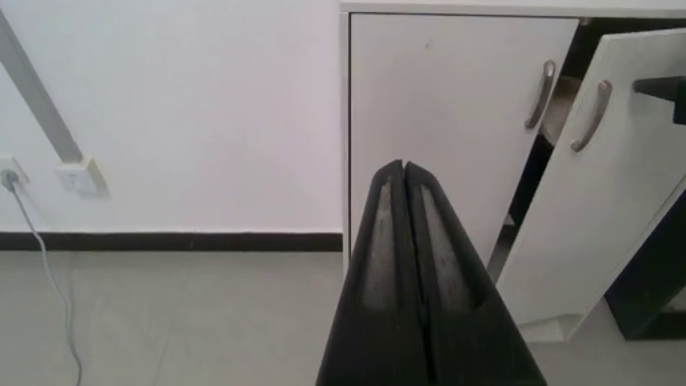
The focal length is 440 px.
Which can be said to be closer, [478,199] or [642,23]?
[642,23]

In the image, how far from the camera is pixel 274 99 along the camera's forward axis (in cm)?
82.3

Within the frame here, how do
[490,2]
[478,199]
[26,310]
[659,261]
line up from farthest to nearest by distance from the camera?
[26,310] > [659,261] > [478,199] > [490,2]

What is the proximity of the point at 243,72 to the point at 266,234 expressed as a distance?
43.6 centimetres

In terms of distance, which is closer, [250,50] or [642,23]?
[642,23]

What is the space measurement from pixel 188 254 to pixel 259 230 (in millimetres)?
196

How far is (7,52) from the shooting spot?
75.3 cm

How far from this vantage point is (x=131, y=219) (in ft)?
3.511

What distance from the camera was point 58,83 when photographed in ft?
2.653

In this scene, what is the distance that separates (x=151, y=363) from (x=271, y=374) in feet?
0.853

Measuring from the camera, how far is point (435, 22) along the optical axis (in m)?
0.434

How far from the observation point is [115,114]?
85.3 centimetres

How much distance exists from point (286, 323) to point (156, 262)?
37.1cm

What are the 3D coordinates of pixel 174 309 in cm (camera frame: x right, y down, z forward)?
(-38.9, 26.9, 103.4)

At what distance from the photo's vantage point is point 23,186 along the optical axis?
3.264ft

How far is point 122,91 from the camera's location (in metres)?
0.819

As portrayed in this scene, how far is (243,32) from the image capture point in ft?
2.417

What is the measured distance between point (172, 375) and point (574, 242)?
834mm

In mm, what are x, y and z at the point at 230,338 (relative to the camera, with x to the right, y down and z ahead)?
(-250, 324, 989)

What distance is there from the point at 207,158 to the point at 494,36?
658 millimetres

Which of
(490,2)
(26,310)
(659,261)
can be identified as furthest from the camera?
(26,310)

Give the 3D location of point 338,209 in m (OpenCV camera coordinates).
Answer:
(-0.010, 0.038, 1.030)

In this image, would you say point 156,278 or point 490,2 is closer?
point 490,2
